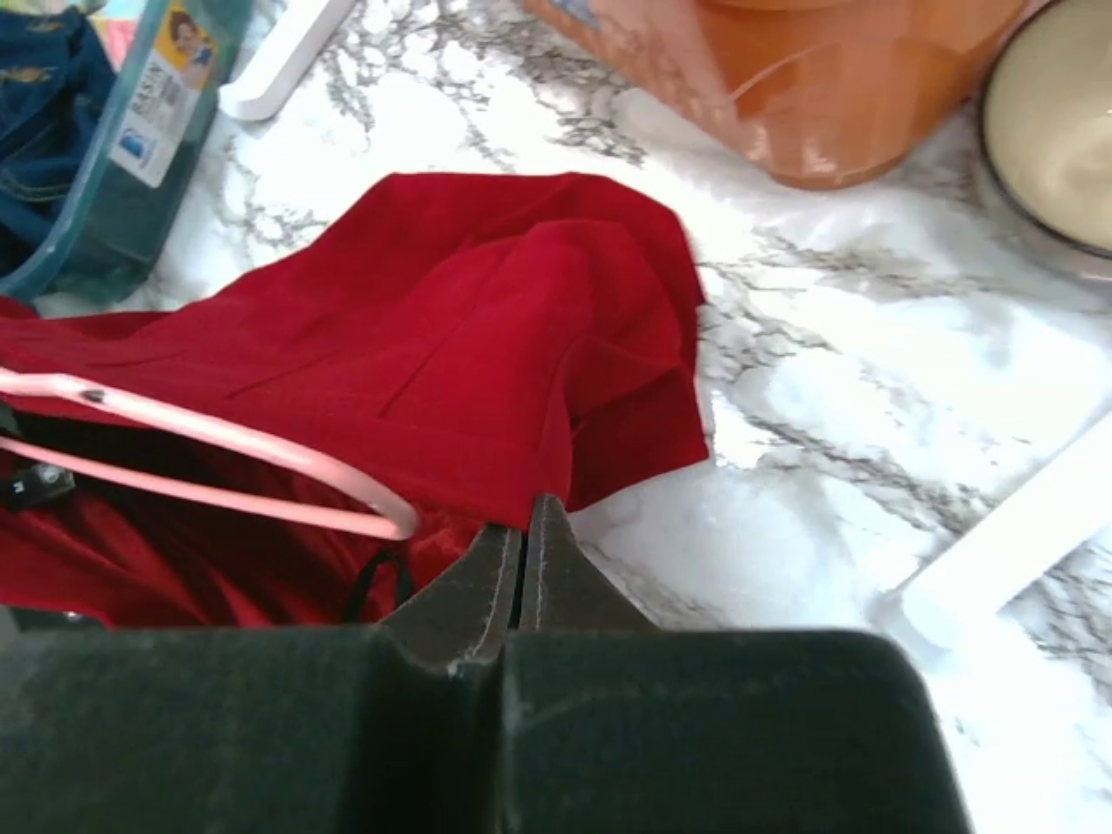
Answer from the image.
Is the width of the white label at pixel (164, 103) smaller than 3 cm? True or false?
False.

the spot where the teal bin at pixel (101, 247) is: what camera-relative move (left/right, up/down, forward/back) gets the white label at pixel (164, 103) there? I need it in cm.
4 cm to the left, then 11 cm down, then 1 cm back.

